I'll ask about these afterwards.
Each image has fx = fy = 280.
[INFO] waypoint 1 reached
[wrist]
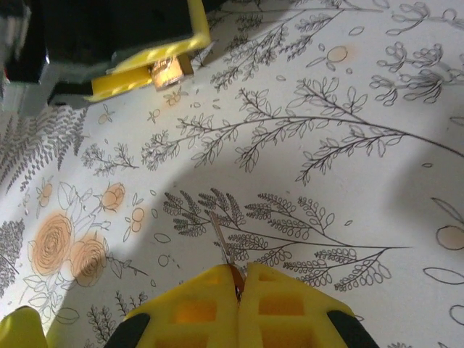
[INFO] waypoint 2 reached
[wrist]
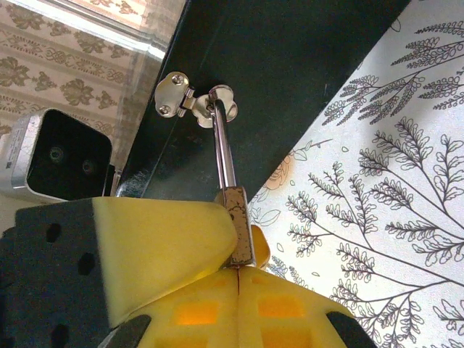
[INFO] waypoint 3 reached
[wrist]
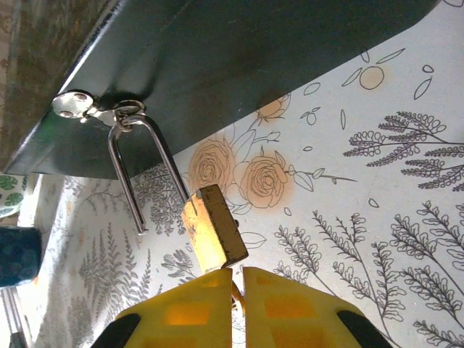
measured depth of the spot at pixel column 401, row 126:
4.0 in
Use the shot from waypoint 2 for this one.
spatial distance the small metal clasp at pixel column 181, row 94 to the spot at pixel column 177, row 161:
1.8 in
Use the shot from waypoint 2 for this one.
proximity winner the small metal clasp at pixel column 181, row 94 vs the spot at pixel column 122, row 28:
the small metal clasp at pixel column 181, row 94
